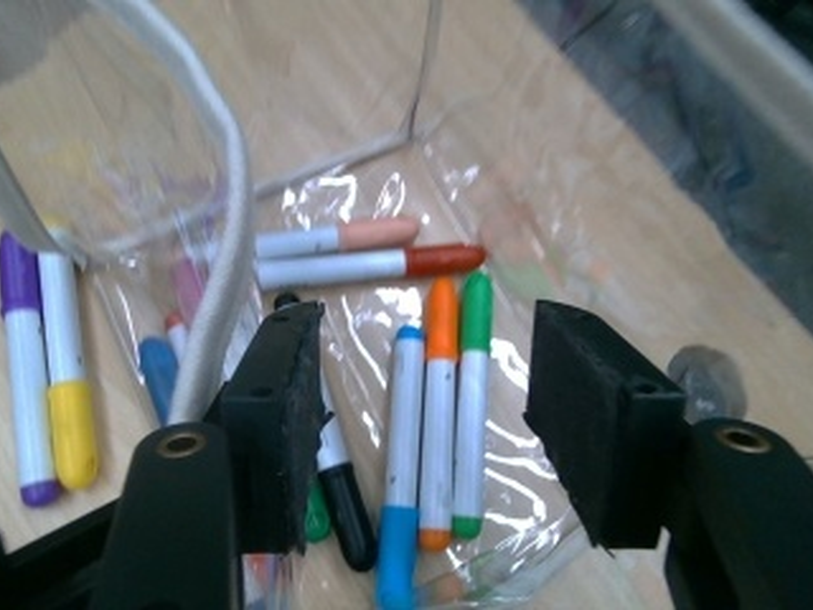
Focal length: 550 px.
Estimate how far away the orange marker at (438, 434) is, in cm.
26.7
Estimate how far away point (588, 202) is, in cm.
34.4
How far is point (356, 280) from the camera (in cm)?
29.5
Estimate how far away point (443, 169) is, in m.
0.34
